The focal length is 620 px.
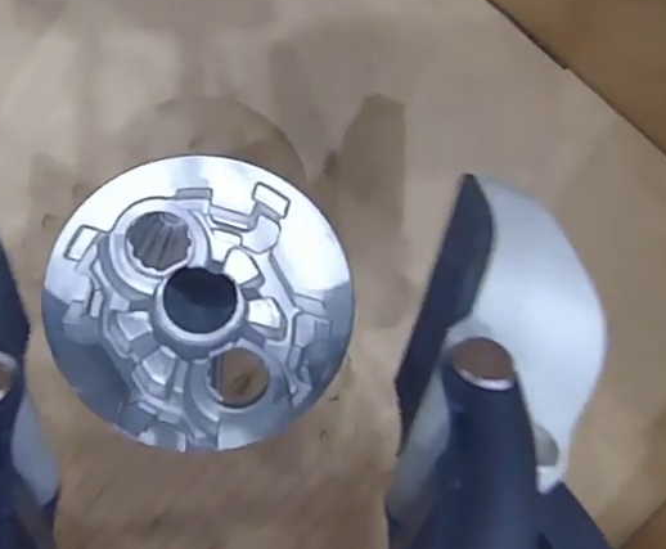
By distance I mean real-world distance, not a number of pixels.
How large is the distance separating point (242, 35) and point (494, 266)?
0.10 metres

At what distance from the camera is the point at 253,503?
19.9cm

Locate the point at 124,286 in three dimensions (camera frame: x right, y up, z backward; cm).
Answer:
(-4.0, -0.5, -11.5)

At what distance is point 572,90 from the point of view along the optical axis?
0.580 feet

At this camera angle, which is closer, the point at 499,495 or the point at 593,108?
the point at 499,495

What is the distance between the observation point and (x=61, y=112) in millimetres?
158

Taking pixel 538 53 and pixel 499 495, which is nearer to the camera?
pixel 499 495

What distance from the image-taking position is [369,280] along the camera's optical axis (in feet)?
0.60

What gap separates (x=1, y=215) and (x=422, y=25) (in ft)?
0.42

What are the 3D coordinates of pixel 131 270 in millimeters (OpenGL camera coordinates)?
(-38, -2, -114)

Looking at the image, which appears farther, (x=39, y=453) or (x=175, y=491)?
(x=175, y=491)

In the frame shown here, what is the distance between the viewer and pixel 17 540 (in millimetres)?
69

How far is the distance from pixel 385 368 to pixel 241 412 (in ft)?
0.25

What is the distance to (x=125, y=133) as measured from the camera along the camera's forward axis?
0.16m

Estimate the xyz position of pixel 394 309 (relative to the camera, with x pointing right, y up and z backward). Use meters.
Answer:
(0.016, -0.013, -0.188)

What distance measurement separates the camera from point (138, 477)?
0.626 feet

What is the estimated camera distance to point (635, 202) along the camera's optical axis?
0.619ft

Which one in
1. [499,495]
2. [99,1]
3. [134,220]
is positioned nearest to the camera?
[499,495]

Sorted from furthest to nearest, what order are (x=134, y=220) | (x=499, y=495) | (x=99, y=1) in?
(x=99, y=1), (x=134, y=220), (x=499, y=495)

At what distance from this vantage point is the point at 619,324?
0.20 m

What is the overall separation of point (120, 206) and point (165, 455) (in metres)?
0.10

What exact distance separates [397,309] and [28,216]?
0.11 meters
